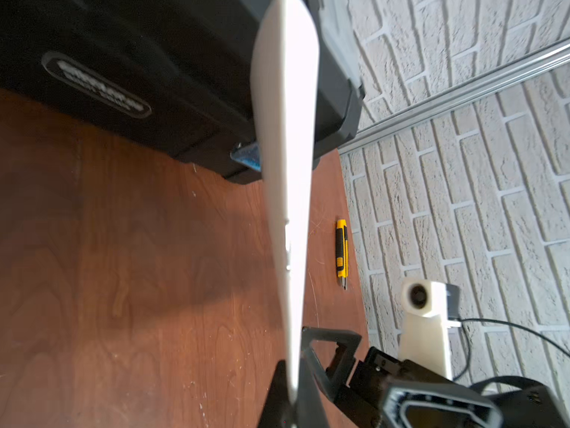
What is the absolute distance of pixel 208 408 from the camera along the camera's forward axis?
24.4 centimetres

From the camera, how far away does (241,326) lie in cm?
29.9

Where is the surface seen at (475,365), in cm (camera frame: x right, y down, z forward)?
(42.4, 31.4, 53.0)

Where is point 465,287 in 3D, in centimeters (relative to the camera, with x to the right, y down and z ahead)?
(41.9, 16.0, 56.1)

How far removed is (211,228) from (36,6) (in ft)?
0.68

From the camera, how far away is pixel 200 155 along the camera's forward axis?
264 mm

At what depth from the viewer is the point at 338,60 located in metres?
0.21

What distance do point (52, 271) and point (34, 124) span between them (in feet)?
0.33

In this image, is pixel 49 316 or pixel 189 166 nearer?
pixel 49 316

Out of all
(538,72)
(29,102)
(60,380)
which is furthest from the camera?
(538,72)

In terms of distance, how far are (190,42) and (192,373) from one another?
0.833ft

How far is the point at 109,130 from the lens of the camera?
22.4 cm

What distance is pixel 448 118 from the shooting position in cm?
63.9

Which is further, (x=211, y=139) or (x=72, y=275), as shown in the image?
(x=211, y=139)

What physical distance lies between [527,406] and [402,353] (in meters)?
0.10

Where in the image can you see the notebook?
(286, 148)

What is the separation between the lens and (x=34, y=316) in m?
0.17

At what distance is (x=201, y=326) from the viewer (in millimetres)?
259
